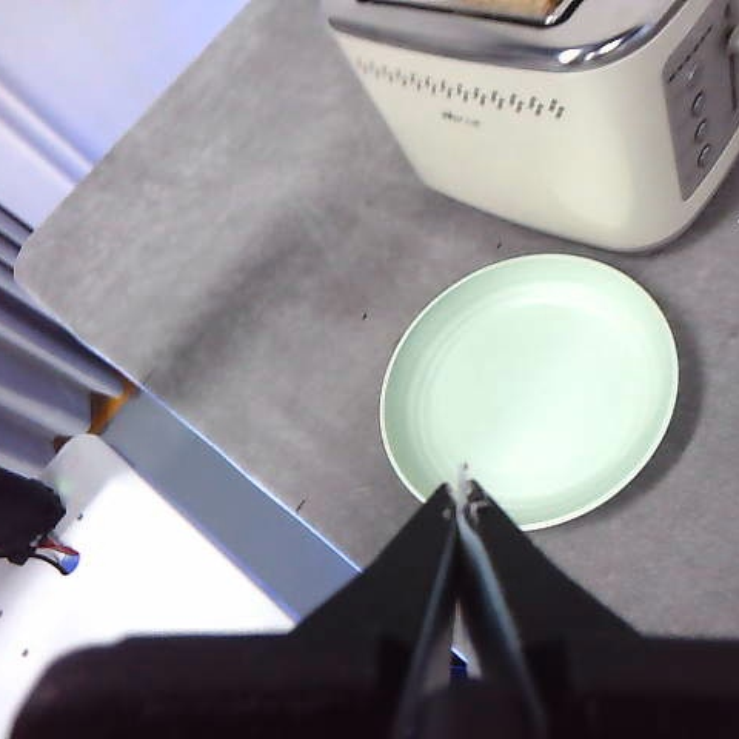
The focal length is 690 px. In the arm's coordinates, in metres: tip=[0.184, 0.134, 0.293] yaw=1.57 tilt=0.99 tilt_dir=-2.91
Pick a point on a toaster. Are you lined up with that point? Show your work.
Toaster: pixel (587, 122)
Spot straight below the gripper: (628, 704)
Gap right in the picture ≈ 0.026 m, ignoring height (the point only appears left of the landing spot because of the viewpoint)
Gap up in the picture ≈ 0.266 m
Picture right, in the arm's axes = (cos(yaw), sin(yaw)) = (cos(1.57), sin(1.57)) = (0.001, 1.000)
Picture up, in the arm's axes = (-sin(yaw), cos(yaw)) = (-1.000, 0.001)
Move = gap right × picture right + gap up × picture up = 0.026 × (0.001, 1.000) + 0.266 × (-1.000, 0.001) = (-0.266, 0.026) m
Target = tip + move = (0.184, 0.134) + (-0.266, 0.026) = (-0.082, 0.160) m
Distance to move = √((-0.266)² + 0.026²) = 0.267 m
Lined up (within 0.02 m)? 0.267 ≥ 0.02, so no
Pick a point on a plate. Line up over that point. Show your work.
Plate: pixel (531, 377)
Spot straight below the gripper: (628, 704)
Gap right in the picture ≈ -0.039 m
Gap up in the picture ≈ 0.199 m
Picture right, in the arm's axes = (cos(yaw), sin(yaw)) = (cos(1.57), sin(1.57)) = (0.001, 1.000)
Picture up, in the arm's axes = (-sin(yaw), cos(yaw)) = (-1.000, 0.001)
Move = gap right × picture right + gap up × picture up = -0.039 × (0.001, 1.000) + 0.199 × (-1.000, 0.001) = (-0.199, -0.039) m
Target = tip + move = (0.184, 0.134) + (-0.199, -0.039) = (-0.015, 0.095) m
Distance to move = √((-0.199)² + (-0.039)²) = 0.203 m
Lined up before moving (within 0.02 m)? 0.203 ≥ 0.02, so no
